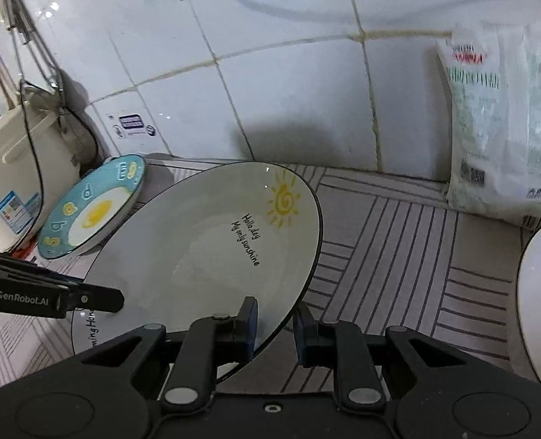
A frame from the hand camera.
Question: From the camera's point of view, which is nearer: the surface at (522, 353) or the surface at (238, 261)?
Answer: surface at (522, 353)

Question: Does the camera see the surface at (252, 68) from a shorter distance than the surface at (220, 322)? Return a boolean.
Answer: false

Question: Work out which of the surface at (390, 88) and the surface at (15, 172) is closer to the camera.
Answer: surface at (390, 88)

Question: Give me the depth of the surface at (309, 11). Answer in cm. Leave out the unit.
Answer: 21.1

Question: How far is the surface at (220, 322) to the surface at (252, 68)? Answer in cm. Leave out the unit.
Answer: 25.7

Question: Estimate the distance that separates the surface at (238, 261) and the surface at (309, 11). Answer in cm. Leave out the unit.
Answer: 20.3

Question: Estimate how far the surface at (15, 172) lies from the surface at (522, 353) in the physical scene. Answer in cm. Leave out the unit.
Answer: 62.3

